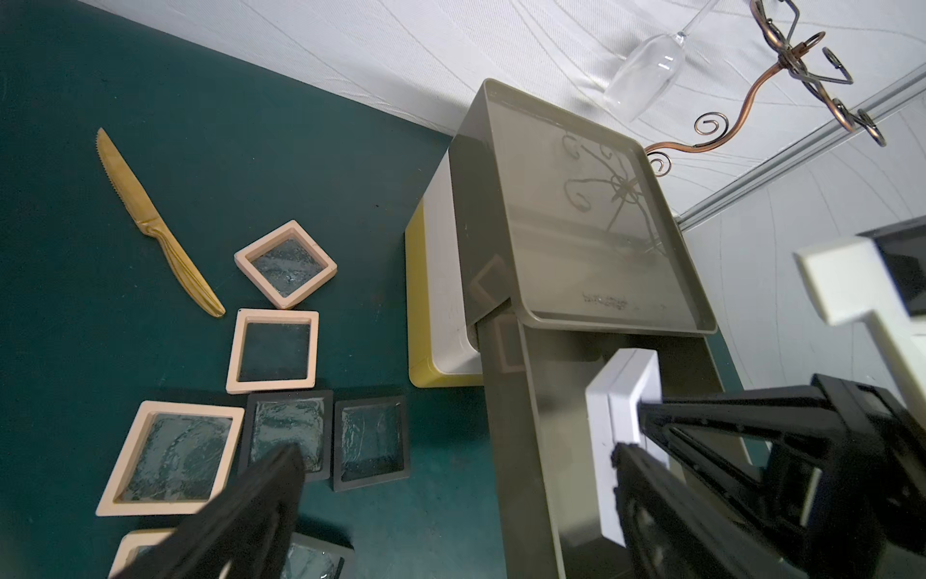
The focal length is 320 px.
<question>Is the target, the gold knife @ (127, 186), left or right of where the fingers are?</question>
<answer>Left.</answer>
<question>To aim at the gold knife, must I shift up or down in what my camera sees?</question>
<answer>Up.</answer>
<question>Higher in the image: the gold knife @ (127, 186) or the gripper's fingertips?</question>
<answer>The gold knife @ (127, 186).</answer>
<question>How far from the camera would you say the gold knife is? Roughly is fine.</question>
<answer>12 in.</answer>
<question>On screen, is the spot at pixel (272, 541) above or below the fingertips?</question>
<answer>Below.</answer>
